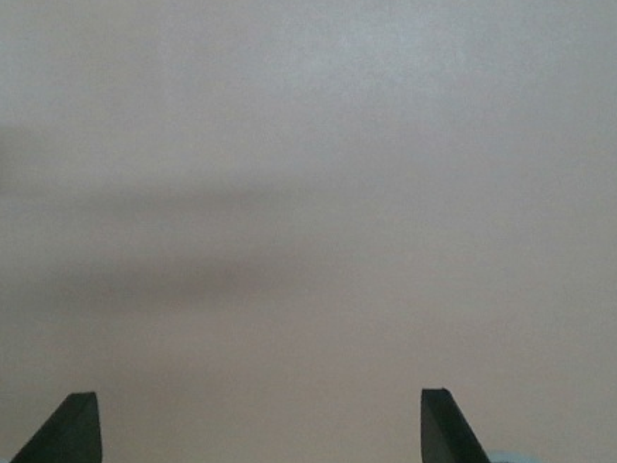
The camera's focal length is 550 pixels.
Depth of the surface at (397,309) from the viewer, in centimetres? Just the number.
65.3
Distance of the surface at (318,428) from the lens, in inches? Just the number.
26.9
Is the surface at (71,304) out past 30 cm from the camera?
yes
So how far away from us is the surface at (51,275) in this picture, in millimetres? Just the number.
630
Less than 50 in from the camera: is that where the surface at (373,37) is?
yes
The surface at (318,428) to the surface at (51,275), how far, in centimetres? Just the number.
36.8
